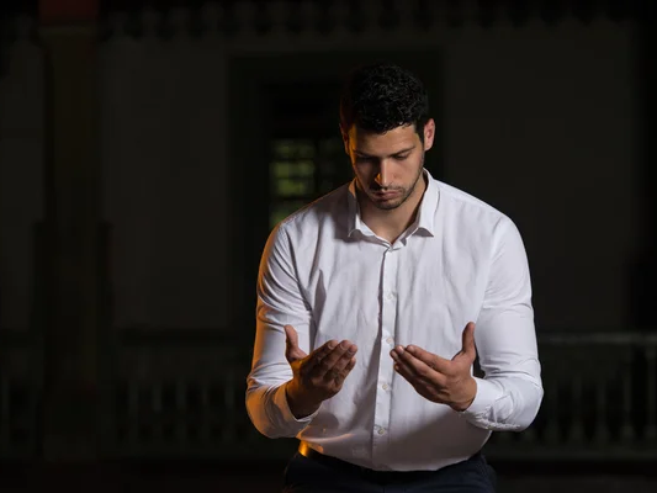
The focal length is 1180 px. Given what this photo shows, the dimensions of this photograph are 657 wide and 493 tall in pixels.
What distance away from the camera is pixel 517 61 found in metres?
9.67

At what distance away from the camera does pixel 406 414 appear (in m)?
2.91

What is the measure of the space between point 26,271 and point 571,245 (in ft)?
15.1

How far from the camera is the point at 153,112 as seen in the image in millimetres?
9990

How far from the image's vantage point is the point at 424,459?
2925 mm

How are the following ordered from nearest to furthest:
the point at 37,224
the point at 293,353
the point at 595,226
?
the point at 293,353 < the point at 37,224 < the point at 595,226

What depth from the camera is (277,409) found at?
2.76 metres

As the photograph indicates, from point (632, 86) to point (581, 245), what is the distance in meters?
1.35

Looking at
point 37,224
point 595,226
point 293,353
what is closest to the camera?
point 293,353

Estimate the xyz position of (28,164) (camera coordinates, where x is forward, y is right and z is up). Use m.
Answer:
(10.18, -2.57, 0.70)

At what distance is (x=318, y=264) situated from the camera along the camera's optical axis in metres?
2.99

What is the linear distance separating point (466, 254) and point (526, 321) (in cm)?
23

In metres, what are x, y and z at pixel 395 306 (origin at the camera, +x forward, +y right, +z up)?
(2.95, 0.17, -0.15)

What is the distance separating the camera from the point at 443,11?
8.15 m

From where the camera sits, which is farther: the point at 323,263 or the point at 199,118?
the point at 199,118

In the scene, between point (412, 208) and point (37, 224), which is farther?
point (37, 224)

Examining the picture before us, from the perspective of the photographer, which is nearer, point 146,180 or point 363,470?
point 363,470

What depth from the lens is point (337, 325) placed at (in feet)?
9.67

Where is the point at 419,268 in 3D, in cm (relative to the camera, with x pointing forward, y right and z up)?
(296, 23, -5)

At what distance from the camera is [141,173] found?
394 inches

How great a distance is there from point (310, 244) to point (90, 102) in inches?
199

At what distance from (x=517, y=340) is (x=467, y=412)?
24 cm

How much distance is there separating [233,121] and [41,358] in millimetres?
2852
